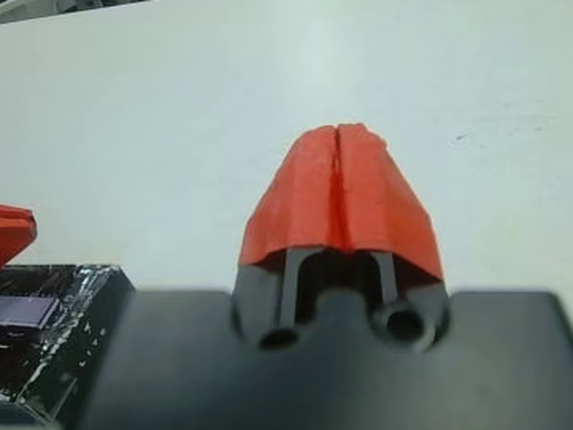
distance from camera to point column 476, row 245? Tell me briefly. 178 mm.
distance from camera to point column 459, row 130? Tell me briefly. 243 mm.
distance from camera to point column 129, row 127? Tell me briefly. 364 mm.
distance from camera to point column 386, row 108? Tell me briefly. 285 mm.
distance from camera to point column 303, row 64? Tell me briefly. 381 mm.
distance from camera to point column 486, row 135? Tell me briefly. 234 mm.
Check: point column 253, row 11 nearer than 300 mm to camera? Nope.
Can you measure point column 476, row 245 to point column 459, row 130? Answer in a sentence. They're about 88 mm apart.
